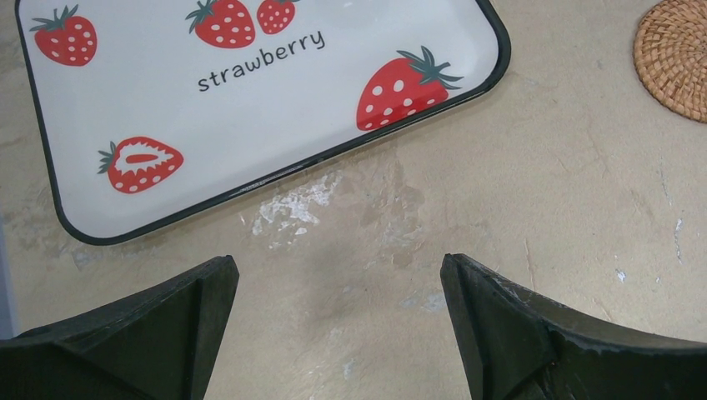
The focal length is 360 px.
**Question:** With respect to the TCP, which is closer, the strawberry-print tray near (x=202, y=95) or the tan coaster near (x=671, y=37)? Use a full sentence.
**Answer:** Of the tan coaster near (x=671, y=37) and the strawberry-print tray near (x=202, y=95), the fingertips are closer to the strawberry-print tray.

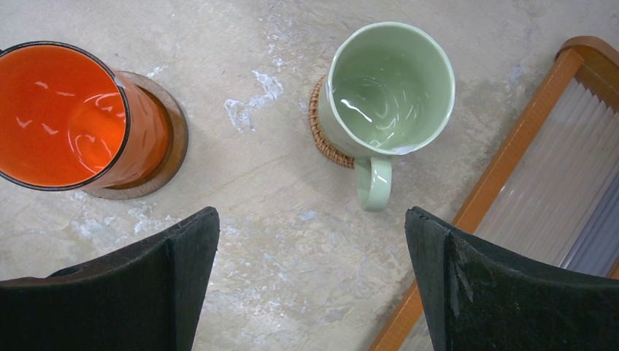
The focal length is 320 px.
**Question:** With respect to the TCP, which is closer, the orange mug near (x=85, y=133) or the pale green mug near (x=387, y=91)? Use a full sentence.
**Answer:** Of the pale green mug near (x=387, y=91) and the orange mug near (x=85, y=133), the fingertips are closer to the pale green mug.

